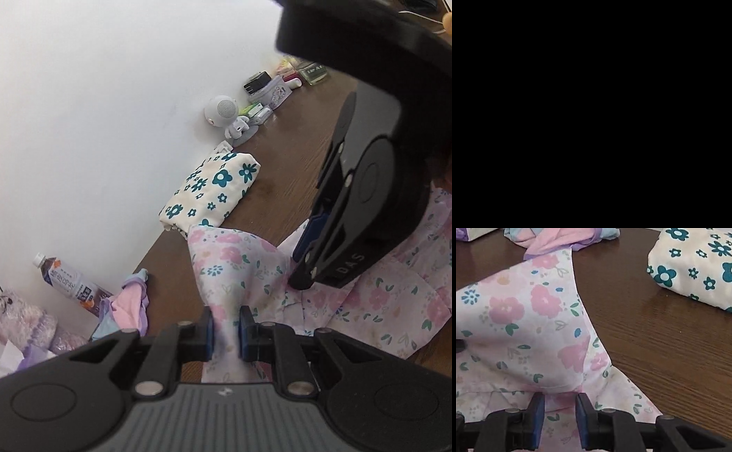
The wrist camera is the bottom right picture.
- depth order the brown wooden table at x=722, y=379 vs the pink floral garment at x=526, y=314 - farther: The brown wooden table
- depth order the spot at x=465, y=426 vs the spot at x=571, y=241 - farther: The spot at x=571, y=241
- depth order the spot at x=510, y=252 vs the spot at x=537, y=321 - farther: The spot at x=510, y=252
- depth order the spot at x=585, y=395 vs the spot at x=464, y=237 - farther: The spot at x=464, y=237
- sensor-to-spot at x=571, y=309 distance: 15.1 cm
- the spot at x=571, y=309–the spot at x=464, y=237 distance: 40.7 cm
